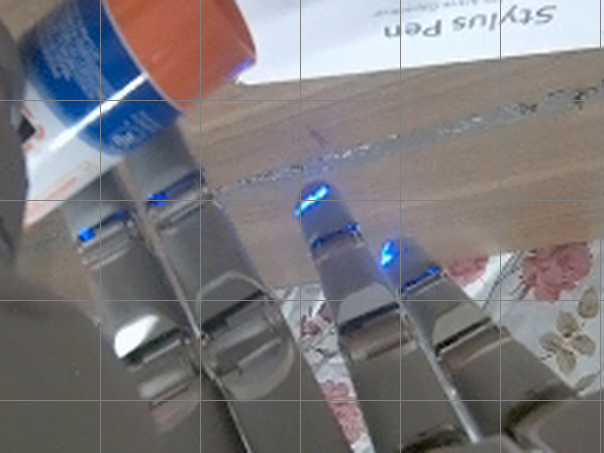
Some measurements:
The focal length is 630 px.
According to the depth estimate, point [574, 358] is 52 centimeters from the camera.
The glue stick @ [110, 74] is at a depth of 12 centimeters.
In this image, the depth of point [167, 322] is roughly 12 centimeters.
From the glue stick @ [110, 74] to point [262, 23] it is 14 centimeters.
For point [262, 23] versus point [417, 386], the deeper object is point [262, 23].
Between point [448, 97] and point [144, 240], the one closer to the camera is point [144, 240].
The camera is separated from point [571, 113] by 34 centimeters.
